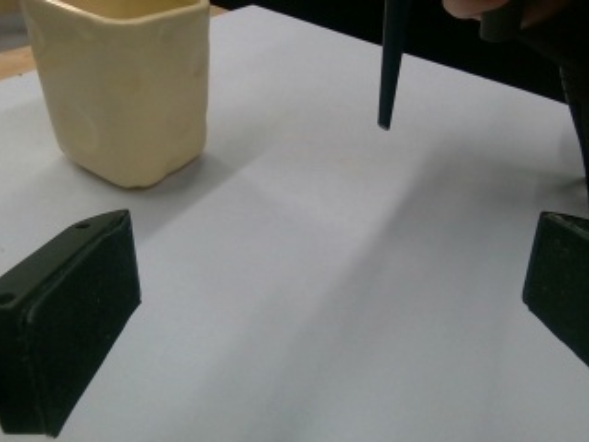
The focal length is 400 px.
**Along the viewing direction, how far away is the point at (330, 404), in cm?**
18.5

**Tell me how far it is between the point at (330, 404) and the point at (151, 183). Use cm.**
17.6

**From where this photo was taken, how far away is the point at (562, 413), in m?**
0.200

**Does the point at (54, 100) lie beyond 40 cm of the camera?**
no

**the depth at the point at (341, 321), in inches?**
8.7

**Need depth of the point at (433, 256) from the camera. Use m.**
0.270

